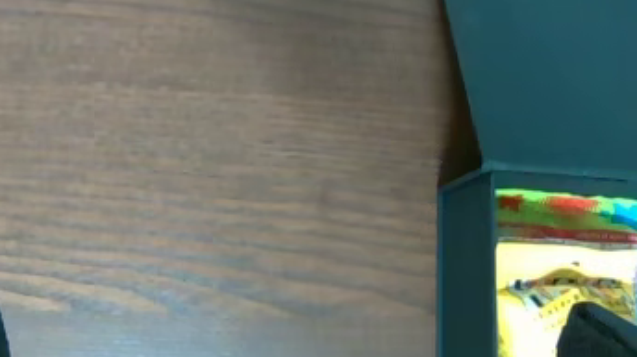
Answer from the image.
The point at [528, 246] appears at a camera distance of 36.5 cm.
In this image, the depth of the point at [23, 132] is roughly 37.7 cm.
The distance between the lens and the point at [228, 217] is 38.5 cm.
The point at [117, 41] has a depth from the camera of 39.3 cm.
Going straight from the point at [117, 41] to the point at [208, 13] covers 6.5 cm.
